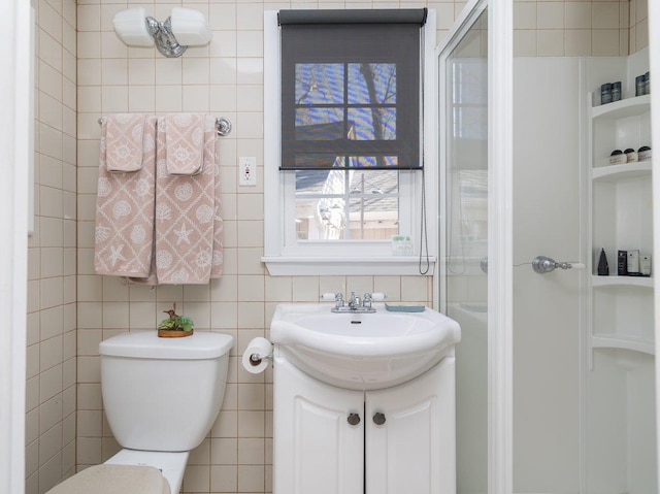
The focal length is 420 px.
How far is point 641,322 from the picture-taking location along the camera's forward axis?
93 centimetres

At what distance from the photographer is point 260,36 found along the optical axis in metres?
1.71

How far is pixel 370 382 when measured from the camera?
1251mm

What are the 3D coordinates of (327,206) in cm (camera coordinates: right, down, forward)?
(-1, -17, 178)

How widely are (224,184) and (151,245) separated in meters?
0.38

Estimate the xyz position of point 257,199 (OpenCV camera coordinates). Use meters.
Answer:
(-0.30, -0.19, 1.71)

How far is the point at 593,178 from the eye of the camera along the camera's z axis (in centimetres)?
106

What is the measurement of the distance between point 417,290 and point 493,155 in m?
0.70

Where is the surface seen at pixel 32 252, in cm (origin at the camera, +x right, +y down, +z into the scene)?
(-102, 2, 144)

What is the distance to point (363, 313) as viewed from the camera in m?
1.53

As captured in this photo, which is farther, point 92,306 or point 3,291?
point 92,306

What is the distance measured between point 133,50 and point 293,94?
0.68m

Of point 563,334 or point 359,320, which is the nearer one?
point 563,334

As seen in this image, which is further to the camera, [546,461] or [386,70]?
[386,70]

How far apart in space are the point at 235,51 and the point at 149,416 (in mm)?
1439

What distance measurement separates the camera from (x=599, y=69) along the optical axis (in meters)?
1.03

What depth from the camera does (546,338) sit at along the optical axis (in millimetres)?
1192

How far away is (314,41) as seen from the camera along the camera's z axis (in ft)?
5.49

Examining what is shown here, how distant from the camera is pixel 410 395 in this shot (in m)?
1.29

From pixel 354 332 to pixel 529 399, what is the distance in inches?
22.6

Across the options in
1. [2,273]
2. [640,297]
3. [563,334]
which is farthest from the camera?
[563,334]

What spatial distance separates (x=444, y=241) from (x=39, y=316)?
1.51 meters

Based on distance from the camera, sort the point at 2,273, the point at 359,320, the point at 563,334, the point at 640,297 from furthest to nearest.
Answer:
1. the point at 359,320
2. the point at 563,334
3. the point at 640,297
4. the point at 2,273
